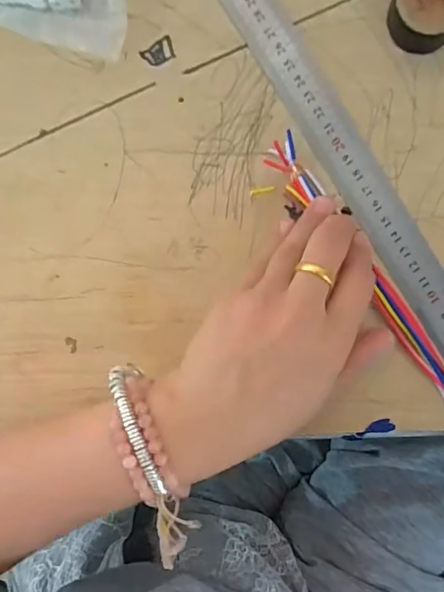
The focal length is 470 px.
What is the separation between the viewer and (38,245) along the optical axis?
279mm

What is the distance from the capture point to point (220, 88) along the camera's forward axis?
0.277 m

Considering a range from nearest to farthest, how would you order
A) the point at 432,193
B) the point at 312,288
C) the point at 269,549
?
the point at 312,288 → the point at 432,193 → the point at 269,549

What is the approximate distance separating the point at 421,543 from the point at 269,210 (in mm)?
301

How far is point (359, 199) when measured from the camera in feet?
0.872

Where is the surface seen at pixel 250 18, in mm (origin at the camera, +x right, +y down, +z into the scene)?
(16, -146, 275)

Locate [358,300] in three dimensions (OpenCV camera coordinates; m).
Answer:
(0.065, 0.003, 0.222)

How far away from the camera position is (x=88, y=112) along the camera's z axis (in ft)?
0.927

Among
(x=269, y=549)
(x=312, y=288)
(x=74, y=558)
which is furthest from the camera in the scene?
(x=269, y=549)

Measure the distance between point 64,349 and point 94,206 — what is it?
0.083 meters

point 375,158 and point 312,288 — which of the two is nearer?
point 312,288

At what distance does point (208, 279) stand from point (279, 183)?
66mm

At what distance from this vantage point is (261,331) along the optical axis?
0.212m

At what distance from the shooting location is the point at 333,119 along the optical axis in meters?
0.269

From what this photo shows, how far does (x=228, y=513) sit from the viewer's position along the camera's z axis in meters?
0.402

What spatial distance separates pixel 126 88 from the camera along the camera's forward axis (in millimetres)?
280

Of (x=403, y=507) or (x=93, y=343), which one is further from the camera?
(x=403, y=507)

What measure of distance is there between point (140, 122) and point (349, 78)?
0.115 metres

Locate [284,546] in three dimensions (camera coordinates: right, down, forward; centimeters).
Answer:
(5.5, 22.2, 38.7)

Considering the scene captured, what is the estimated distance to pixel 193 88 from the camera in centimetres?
27.8

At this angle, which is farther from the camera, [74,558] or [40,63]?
[74,558]

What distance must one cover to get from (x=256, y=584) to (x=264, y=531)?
0.064 metres

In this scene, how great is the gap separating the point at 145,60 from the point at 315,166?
0.357ft
